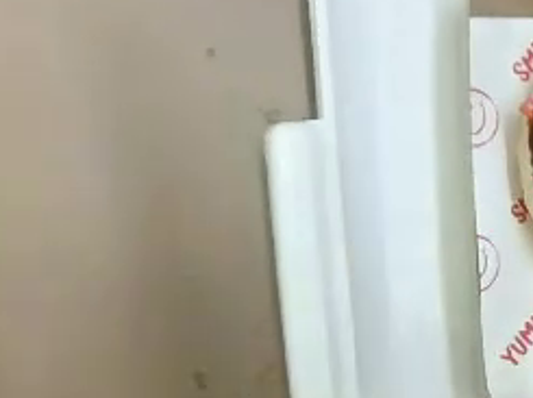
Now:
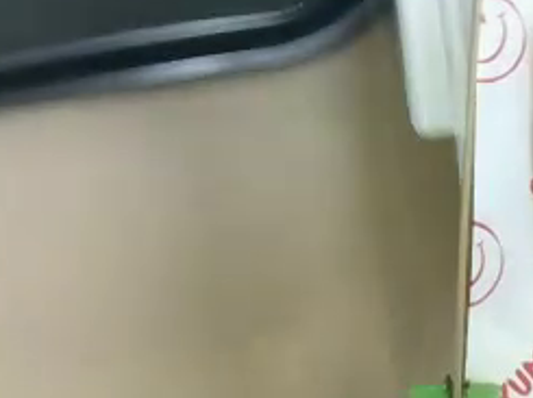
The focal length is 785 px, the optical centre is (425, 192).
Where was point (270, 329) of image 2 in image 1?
[67, 13]
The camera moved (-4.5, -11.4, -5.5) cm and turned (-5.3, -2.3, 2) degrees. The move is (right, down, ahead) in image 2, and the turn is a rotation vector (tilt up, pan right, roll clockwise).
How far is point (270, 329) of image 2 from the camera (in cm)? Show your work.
In image 1: (67, 13)
Lens distortion: too large to triangulate
Depth ≈ 26.1 cm
